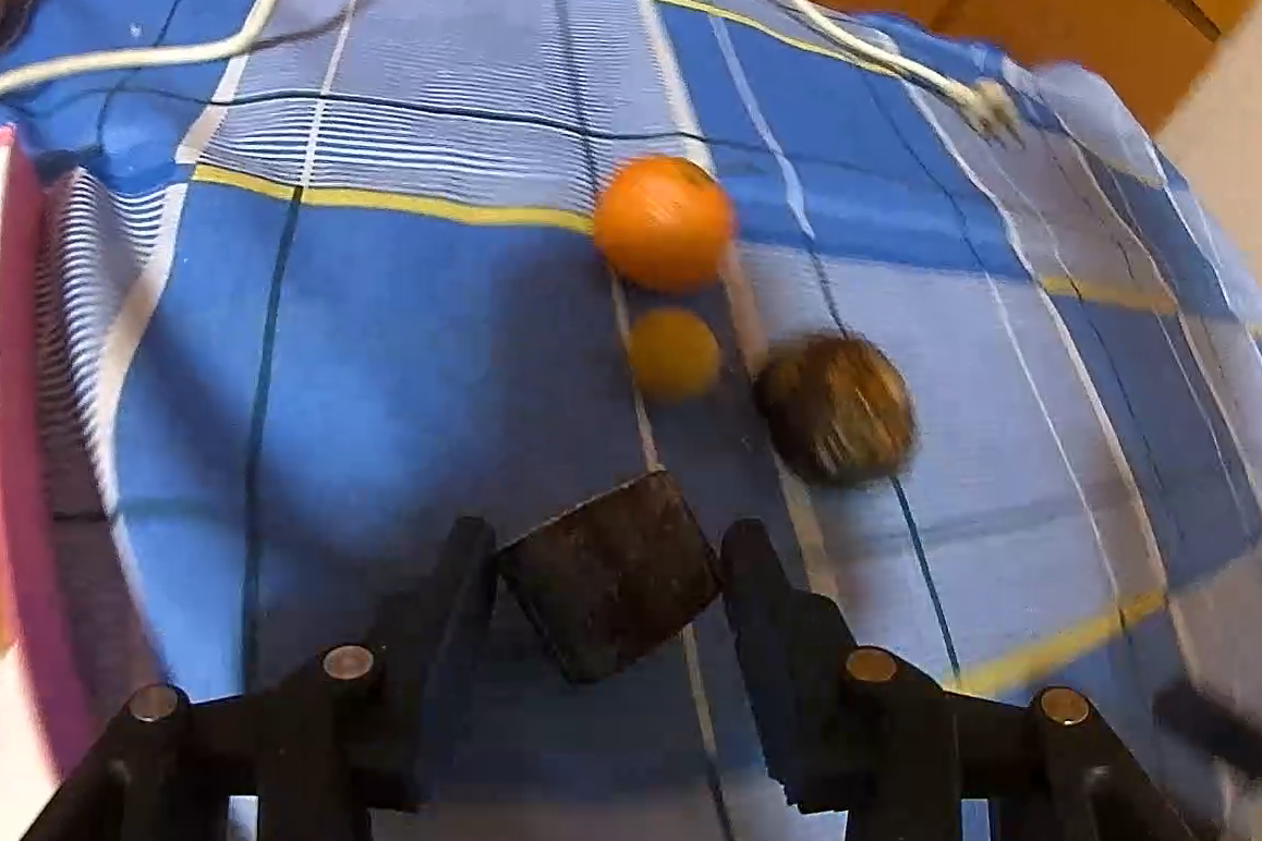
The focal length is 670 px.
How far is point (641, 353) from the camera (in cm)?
16.5
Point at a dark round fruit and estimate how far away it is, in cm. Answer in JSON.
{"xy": [837, 405], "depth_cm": 16.2}
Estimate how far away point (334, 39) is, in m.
0.220
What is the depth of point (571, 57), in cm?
25.2
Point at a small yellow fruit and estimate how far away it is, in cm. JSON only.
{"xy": [672, 351], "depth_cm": 16.4}
